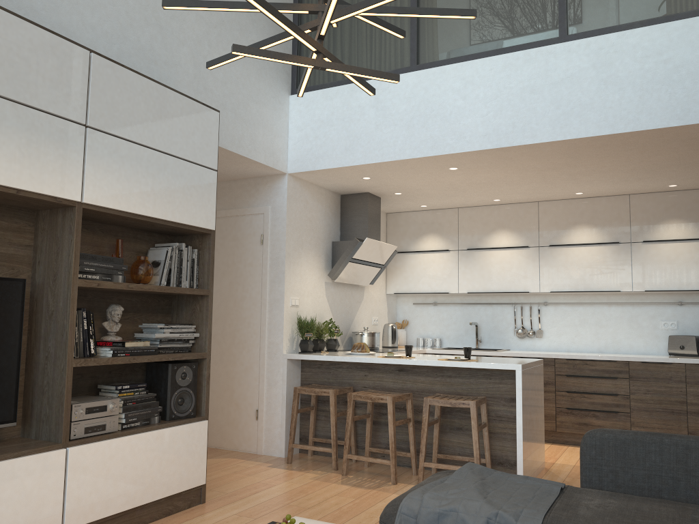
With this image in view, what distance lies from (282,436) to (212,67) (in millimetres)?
3419

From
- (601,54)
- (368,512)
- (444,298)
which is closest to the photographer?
(368,512)

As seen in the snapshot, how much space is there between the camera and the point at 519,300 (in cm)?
659

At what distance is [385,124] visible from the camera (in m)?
4.85

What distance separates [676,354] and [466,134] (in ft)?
10.1

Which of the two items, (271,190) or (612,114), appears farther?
(271,190)

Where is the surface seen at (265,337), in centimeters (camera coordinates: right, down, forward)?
(-72, 65, 519)

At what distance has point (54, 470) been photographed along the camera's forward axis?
9.23ft

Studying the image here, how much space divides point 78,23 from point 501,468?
4.00m

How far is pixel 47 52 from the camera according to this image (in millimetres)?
2856

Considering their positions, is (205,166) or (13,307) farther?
(205,166)

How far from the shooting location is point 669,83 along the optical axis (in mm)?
3910

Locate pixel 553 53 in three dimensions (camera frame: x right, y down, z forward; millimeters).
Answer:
(1444, -1473, 4275)

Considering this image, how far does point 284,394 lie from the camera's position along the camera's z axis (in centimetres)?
505

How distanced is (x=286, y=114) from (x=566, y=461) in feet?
12.4

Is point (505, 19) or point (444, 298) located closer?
point (505, 19)

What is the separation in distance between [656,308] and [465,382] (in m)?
2.59

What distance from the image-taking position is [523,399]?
4.19 meters

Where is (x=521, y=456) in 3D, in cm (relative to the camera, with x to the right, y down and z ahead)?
(117, 133, 412)

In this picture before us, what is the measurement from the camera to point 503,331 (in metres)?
6.64

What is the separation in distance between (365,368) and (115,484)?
2.31 m

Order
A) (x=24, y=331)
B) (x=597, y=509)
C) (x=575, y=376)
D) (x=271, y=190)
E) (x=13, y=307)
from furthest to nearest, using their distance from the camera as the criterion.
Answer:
1. (x=575, y=376)
2. (x=271, y=190)
3. (x=24, y=331)
4. (x=13, y=307)
5. (x=597, y=509)

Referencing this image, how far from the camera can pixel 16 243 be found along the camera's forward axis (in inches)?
120
